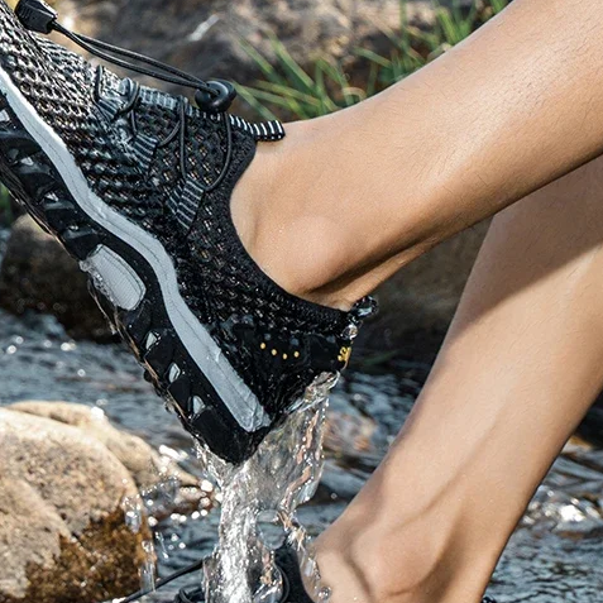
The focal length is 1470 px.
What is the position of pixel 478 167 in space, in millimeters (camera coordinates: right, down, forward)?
(179, -136, 1505)

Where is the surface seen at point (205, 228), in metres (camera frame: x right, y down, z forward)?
(-0.11, -0.08, 1.64)

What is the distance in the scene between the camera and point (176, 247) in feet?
5.38

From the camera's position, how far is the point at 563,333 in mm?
1809

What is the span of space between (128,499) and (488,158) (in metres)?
1.20

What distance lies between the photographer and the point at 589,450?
3294mm

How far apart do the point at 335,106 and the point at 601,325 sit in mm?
2757

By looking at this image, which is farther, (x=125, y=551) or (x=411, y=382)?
(x=411, y=382)

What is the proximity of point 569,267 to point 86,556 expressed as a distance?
1.01m

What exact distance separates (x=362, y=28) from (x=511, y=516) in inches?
119

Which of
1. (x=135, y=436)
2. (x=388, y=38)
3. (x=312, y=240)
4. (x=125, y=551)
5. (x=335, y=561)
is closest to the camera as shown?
(x=312, y=240)

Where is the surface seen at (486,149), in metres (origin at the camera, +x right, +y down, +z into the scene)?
(0.19, -0.15, 1.50)

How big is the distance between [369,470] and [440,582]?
1.23 m

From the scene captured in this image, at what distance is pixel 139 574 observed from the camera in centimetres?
246

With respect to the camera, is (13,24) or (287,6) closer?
(13,24)

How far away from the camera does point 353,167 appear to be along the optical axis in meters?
1.58

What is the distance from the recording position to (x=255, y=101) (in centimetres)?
438

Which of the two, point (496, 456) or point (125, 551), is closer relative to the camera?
point (496, 456)

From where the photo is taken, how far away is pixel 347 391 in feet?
11.9

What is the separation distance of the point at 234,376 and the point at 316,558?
0.37m

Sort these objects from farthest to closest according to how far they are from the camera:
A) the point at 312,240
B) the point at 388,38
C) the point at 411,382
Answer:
the point at 388,38 → the point at 411,382 → the point at 312,240

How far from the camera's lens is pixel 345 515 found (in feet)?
6.30

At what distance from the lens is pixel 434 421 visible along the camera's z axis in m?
1.84
